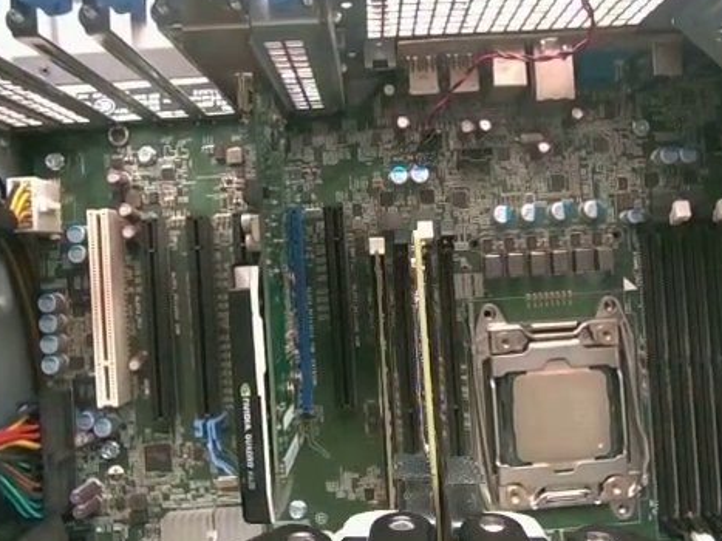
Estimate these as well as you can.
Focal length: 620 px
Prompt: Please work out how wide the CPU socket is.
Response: about 7.5 cm

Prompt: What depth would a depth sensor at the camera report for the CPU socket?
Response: about 27.3 cm

